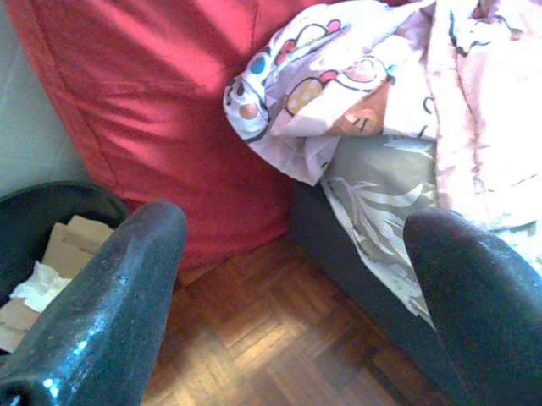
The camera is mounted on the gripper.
Depth-wise, the point at (487, 165) or the parquet floor at (254, 338): which comes first? Answer: The point at (487, 165)
how far away is the point at (273, 73) from the camera in this shot Answer: 54.7 cm
Please tell me the depth of the point at (130, 199) as seen from the camera. Answer: 62.8 cm
How far do you reckon the point at (99, 121) is from the parquet floor at (254, 338)? Answer: 52.4 cm
The point at (269, 86): more than 40 cm from the lens or not? (Y/N) Answer: Y
